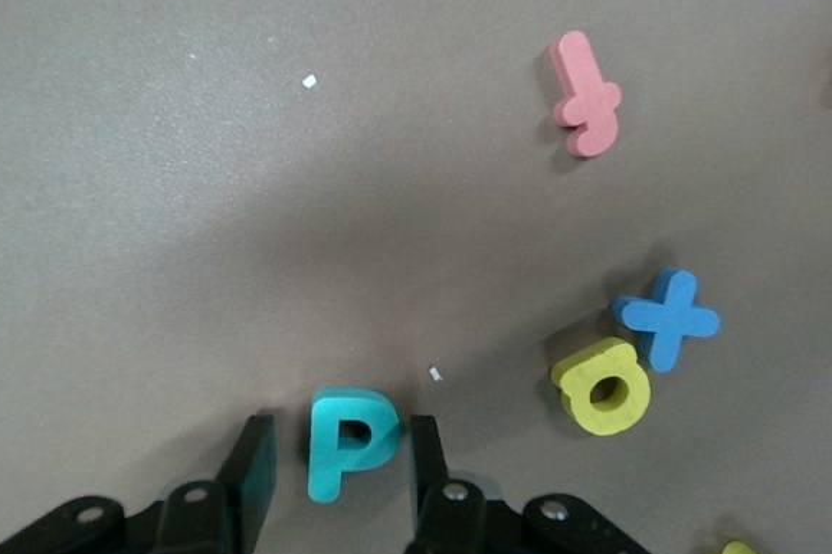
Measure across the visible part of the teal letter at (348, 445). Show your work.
Actual size: about 2.5 cm
Edge pixels: (308, 444), (397, 447)
Size in pixels = sqrt((397 - 308)^2 + (447 - 444)^2) = 89 px
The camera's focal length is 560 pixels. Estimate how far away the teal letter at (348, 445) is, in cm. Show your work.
Depth = focal length * actual size / size in pixels = 560 * 2.5 / 89 = 15.7 cm
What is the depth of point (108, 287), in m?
0.15
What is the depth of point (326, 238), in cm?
15.6
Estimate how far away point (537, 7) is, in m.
0.15
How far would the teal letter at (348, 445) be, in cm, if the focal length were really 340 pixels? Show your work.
Depth = focal length * actual size / size in pixels = 340 * 2.5 / 89 = 9.6 cm
